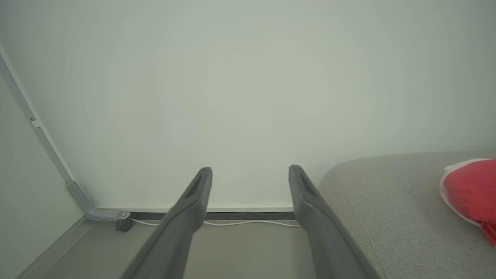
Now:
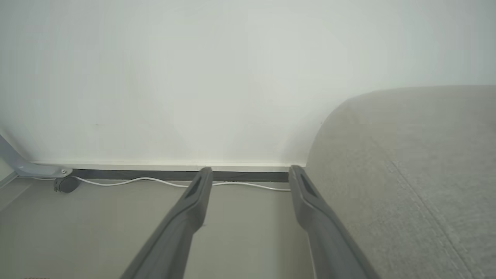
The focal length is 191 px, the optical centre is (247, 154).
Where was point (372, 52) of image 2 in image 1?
[352, 127]
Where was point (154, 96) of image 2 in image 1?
[202, 159]
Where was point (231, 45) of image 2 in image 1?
[256, 127]
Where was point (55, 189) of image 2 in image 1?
[117, 229]
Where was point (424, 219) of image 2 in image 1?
[362, 238]
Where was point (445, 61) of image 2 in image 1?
[406, 129]
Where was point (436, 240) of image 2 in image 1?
[366, 246]
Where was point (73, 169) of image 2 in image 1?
[131, 213]
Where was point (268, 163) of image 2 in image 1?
[285, 204]
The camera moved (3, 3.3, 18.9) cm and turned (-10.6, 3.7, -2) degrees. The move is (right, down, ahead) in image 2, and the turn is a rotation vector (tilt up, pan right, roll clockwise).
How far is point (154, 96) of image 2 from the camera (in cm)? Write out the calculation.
Same point in image 1: (202, 159)
Lens distortion: small
Without the rotation = (202, 159) rotated by (10.6, -3.7, 2) degrees = (189, 121)
Parallax in x = 189 - 154 = 35 px
Pixels from centre = 189 - 247 = -58 px
Depth = (focal length · move right - pixels from centre · move ahead) / parallax = (191 · 3 - (-58) · 18.9) / 35 = (573 - (-1096.2)) / 35 = 1669.2 / 35 = 47.7 cm
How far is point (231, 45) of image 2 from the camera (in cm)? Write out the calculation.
Same point in image 1: (256, 127)
Lens distortion: small
Without the rotation = (256, 127) rotated by (10.6, -3.7, 2) degrees = (245, 90)
Parallax in y = 90 - 45 = 45 px
Pixels from centre = 90 - 154 = -64 px
Depth = (focal length · move down - pixels from centre · move ahead) / parallax = (191 · 3.3 - (-64) · 18.9) / 45 = (630.3 - (-1209.6)) / 45 = 1839.9 / 45 = 40.9 cm
